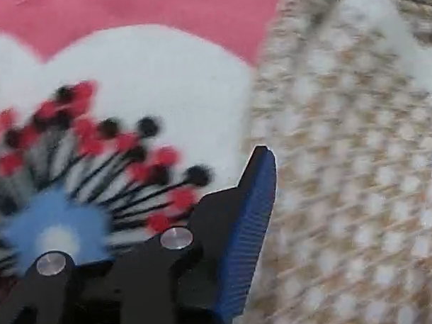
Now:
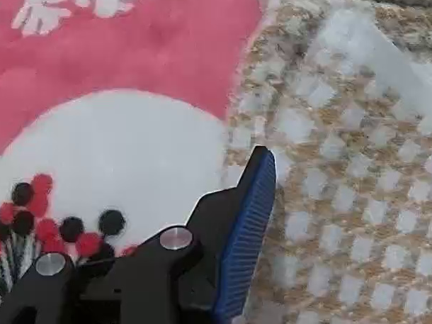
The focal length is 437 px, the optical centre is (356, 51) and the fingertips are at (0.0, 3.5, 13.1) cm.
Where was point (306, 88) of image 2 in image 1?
[330, 36]
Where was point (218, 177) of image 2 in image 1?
[247, 104]
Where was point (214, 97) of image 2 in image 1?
[245, 44]
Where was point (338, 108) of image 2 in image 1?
[355, 54]
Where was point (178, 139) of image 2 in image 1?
[213, 70]
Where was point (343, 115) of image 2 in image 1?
[358, 60]
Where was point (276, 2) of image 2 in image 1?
out of view
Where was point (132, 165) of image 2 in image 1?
[173, 84]
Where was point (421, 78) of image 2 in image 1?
[416, 50]
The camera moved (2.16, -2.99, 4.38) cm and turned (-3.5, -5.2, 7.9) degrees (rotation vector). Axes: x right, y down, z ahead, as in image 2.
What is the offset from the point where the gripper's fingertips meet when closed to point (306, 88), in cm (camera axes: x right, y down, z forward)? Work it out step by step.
In image 1: (330, 36)
Lens distortion: small
With the camera's turn undone = (330, 36) rotated by (3.5, 5.2, -7.9) degrees = (366, 10)
Disparity in y = 10 - 88 = -78 px
Pixels from centre = 10 - 51 = -41 px
Depth = (focal length * move down - pixels from centre * move ahead) / disparity = (437 * (-2.99) - (-41) * 4.38) / (-78) = (-1306.63 - (-179.58)) / (-78) = -1127.05 / (-78) = 14.4 cm
Right of the camera = (x - centre x) * depth / focal length = (306 - 356) * 14.4 / 437 = -1.6 cm
Down from the camera = (y - centre y) * depth / focal length = (88 - 51) * 14.4 / 437 = 1.2 cm
From the fingertips = (right, down, depth) - fingertips = (-1.6, 1.2, 14.4) - (0.0, 3.5, 13.1) = (-1.6, -2.3, 1.3) cm
Between the fingers? no
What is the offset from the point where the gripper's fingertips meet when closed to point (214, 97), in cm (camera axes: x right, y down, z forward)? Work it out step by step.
In image 1: (245, 44)
Lens distortion: small
With the camera's turn undone = (245, 44) rotated by (3.5, 5.2, -7.9) degrees = (284, 30)
Disparity in x = 284 - 214 = 70 px
Pixels from centre = 284 - 356 = -72 px
Depth = (focal length * move right - pixels from centre * move ahead) / disparity = (437 * 2.16 - (-72) * 4.38) / 70 = (943.92 - (-315.36)) / 70 = 1259.28 / 70 = 18.0 cm
Right of the camera: about -6.1 cm
Down from the camera: about 2.0 cm
From the fingertips = (right, down, depth) - fingertips = (-6.1, 2.0, 18.0) - (0.0, 3.5, 13.1) = (-6.1, -1.5, 4.9) cm
Between the fingers? no
